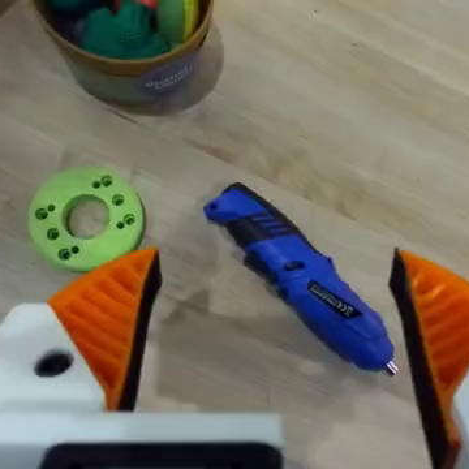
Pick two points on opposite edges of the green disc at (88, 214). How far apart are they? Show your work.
Physical size: about 9.0 cm
Edges: (34, 242), (134, 192)
Size in the image = sqrt((134 - 34)^2 + (242 - 192)^2) = 112 px
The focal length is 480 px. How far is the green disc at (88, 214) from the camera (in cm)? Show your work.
Distance from the camera = focal length * physical size / size in the image = 480 * 9.0 / 112 = 38.6 cm
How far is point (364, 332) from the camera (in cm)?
39.5
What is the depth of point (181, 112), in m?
0.447
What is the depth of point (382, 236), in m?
0.460
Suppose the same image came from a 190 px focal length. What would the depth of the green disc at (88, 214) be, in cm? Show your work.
Distance from the camera = focal length * physical size / size in the image = 190 * 9.0 / 112 = 15.3 cm
